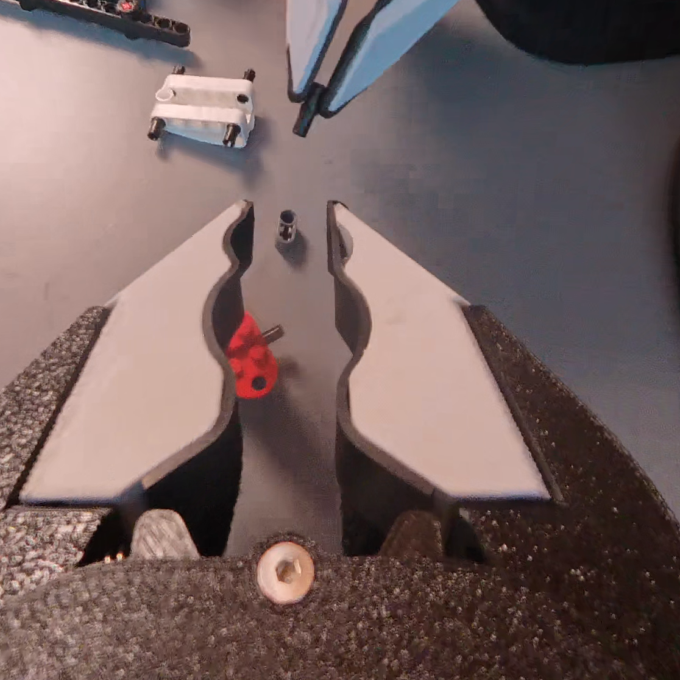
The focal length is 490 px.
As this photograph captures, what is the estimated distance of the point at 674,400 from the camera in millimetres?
213

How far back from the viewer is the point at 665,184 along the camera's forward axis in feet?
0.822

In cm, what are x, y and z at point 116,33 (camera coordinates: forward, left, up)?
(19.8, 10.4, 14.3)

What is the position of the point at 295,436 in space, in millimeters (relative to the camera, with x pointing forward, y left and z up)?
(172, 17, -30)

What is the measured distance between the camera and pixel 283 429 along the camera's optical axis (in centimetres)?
17.2

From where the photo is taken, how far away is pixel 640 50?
26.9cm

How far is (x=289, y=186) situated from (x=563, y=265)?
124mm

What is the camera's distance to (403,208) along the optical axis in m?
0.209

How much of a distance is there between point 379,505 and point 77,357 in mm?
55

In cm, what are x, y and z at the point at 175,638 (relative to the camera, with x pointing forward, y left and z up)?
(5.1, 1.6, -2.8)

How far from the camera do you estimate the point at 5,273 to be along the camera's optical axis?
0.161 metres

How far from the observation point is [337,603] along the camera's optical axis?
0.055m

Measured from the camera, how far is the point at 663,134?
0.861 ft

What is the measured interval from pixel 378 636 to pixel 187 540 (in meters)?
0.024

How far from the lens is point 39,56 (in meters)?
0.186
